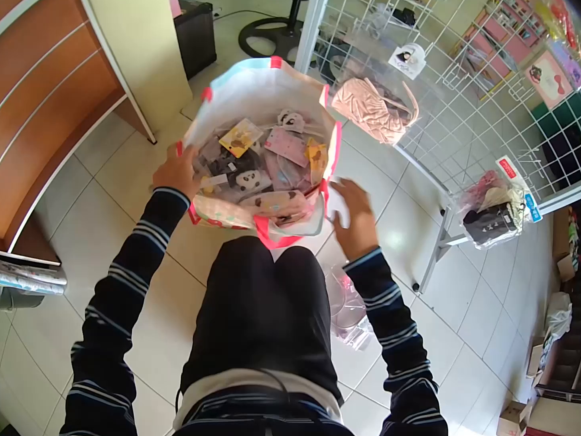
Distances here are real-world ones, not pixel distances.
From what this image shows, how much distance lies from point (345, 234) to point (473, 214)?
38.4 centimetres

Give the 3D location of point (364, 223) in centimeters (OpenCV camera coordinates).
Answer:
(10.5, 0.7, 33.6)

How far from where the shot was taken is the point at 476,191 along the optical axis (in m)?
0.497

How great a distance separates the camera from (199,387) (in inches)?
13.05

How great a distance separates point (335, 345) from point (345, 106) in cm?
67.7

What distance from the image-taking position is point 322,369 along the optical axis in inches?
15.87

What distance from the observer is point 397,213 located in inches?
33.62

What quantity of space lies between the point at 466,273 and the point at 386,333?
80.0 cm

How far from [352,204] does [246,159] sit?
1.205ft

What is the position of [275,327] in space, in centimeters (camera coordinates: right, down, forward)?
(-2.6, 20.7, 43.1)

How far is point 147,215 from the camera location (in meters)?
0.318

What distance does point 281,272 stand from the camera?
0.519 m

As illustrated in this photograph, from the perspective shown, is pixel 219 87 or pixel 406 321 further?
pixel 219 87

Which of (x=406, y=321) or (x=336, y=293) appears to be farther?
(x=336, y=293)

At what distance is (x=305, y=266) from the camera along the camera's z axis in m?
0.557

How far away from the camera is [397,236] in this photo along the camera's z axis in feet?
2.739

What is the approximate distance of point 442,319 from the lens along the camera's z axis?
0.776m

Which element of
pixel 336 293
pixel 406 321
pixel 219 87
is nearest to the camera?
pixel 406 321

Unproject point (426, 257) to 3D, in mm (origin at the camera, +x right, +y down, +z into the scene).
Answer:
(524, 142, 830)

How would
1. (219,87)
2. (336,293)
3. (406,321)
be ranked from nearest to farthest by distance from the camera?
(406,321) → (219,87) → (336,293)

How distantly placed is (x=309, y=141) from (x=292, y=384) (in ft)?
1.962

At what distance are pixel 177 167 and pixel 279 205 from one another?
0.301m
